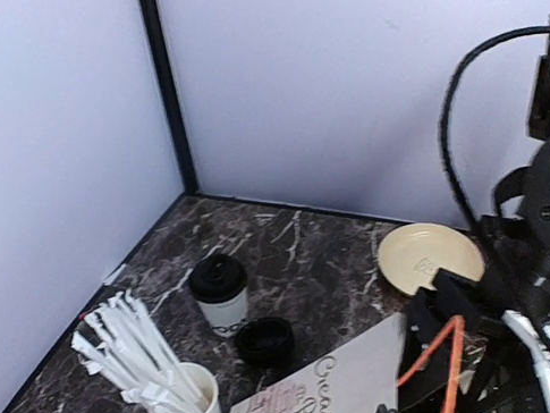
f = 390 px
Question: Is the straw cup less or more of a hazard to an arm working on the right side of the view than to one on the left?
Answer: Less.

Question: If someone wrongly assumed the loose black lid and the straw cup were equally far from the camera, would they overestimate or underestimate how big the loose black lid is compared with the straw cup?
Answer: Underestimate.

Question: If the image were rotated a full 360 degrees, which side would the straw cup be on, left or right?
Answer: Left.

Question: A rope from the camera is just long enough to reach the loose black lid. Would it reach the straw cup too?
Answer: Yes.

